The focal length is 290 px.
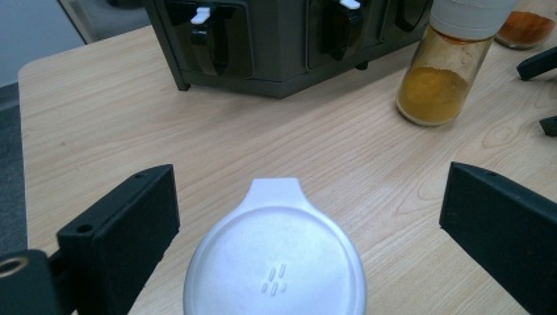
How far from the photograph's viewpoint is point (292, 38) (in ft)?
0.856

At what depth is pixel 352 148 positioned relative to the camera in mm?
261

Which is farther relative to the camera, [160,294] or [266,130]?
[266,130]

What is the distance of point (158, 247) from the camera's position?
0.263 feet

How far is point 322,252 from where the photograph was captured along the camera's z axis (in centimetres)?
9.2

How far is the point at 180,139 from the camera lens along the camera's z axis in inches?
10.86

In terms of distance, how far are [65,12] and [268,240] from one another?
5.100 feet

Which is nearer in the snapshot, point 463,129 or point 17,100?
point 463,129

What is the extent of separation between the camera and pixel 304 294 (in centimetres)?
8.6

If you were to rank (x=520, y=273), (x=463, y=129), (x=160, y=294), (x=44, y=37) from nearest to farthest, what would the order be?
(x=520, y=273) < (x=160, y=294) < (x=463, y=129) < (x=44, y=37)

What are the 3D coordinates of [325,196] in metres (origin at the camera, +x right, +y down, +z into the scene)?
(0.037, 0.031, 0.230)

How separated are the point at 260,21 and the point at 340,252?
22.0 centimetres

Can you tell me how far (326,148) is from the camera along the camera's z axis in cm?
26.2

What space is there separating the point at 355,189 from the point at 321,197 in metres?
0.029

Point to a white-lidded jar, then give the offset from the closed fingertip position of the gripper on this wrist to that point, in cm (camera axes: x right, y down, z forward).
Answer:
(275, 269), offset (-1.1, 2.8, -2.3)

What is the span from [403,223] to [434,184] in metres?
0.049

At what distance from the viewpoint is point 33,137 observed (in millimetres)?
289

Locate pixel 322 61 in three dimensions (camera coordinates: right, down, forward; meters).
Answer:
(0.046, -0.103, 0.301)
